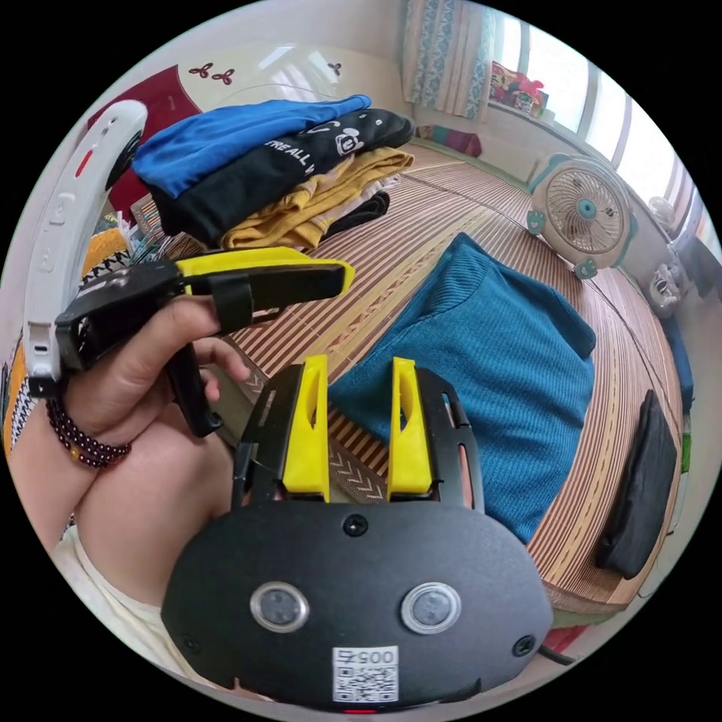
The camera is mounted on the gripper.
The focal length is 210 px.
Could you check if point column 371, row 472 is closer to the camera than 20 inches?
Yes.
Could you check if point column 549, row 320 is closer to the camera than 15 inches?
Yes.
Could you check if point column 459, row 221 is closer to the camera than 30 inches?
Yes.
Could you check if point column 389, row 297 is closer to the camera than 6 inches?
No.
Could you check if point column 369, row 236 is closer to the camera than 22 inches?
Yes.
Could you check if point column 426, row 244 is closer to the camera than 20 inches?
Yes.
